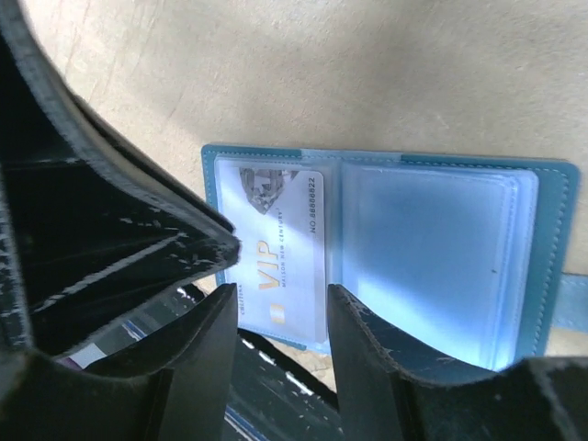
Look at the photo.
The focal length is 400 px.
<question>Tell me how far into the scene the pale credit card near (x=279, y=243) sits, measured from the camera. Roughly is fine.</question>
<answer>19 cm</answer>
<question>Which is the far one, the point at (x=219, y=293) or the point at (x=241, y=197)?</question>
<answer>The point at (x=241, y=197)</answer>
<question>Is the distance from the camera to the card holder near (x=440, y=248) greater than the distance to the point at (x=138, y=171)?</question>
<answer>Yes</answer>
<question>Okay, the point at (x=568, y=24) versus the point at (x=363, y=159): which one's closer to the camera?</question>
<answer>The point at (x=568, y=24)</answer>
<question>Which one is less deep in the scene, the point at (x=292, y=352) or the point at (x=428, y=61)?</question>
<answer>The point at (x=428, y=61)</answer>
